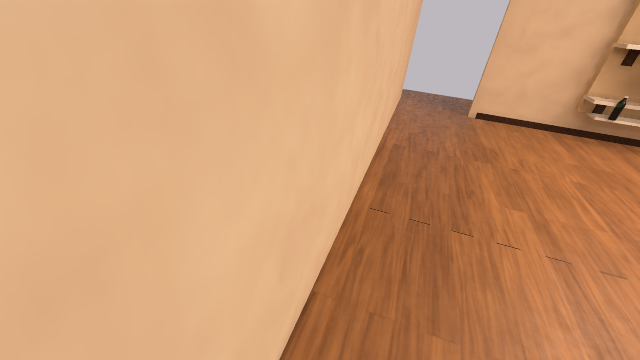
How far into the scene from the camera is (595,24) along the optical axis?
3.278m

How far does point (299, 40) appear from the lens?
579 mm

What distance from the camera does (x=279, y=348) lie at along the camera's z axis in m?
1.069

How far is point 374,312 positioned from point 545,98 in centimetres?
411.1

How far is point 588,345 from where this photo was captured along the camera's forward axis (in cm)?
126.5

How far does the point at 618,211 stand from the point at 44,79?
3.358 metres

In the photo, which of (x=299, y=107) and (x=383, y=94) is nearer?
(x=299, y=107)

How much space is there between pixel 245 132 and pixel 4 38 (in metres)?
0.303

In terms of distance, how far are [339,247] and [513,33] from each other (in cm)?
380.4

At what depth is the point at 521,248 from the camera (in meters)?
1.787

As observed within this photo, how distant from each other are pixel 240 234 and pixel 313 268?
0.837 meters

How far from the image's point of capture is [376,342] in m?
1.198

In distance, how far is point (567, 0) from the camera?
3264 millimetres

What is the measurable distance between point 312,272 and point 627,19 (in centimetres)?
450.9

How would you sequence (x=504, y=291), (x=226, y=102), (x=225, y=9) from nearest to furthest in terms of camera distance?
(x=225, y=9), (x=226, y=102), (x=504, y=291)

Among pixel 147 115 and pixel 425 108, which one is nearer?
pixel 147 115

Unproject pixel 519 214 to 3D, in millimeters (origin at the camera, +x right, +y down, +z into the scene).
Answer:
(1516, 262, 2111)

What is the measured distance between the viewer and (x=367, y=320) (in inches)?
50.44

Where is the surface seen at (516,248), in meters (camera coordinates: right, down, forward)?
(1.261, 0.439, 1.783)

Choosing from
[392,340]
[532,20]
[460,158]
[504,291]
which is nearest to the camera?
[392,340]

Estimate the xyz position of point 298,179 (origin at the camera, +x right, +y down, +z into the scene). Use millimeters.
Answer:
(-61, -1, 791)

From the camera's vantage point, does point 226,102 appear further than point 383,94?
No

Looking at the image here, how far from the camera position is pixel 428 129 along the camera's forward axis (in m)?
3.580
